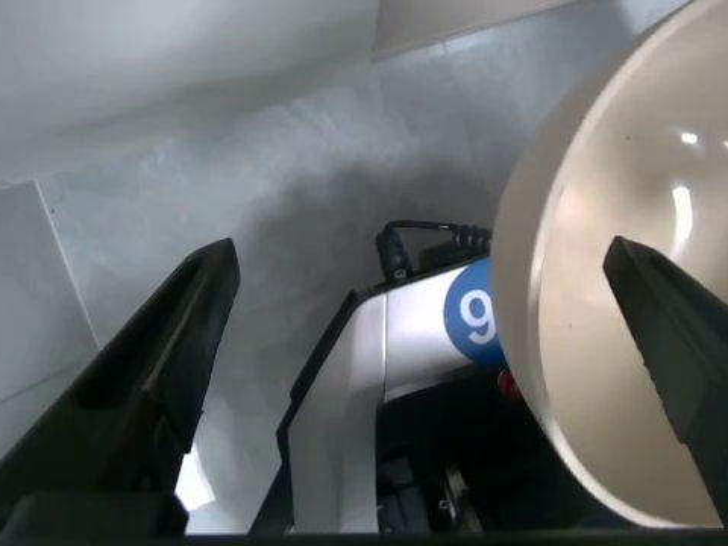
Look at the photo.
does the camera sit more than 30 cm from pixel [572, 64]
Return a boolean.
true
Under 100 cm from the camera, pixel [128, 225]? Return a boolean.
true
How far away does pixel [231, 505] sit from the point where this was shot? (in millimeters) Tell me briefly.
From the viewpoint of this photo, pixel [231, 505] is 701 mm away.
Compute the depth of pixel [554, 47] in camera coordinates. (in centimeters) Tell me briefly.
Relative to the camera, pixel [554, 47] sits at a depth of 63.9 cm.
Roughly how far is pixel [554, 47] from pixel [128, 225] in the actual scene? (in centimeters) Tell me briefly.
The direct distance between pixel [554, 47] and pixel [128, 225] works out to 59.6 cm.
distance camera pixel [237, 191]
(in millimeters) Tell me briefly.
Seen from the camera, pixel [237, 191] lies at a depth of 638 mm.
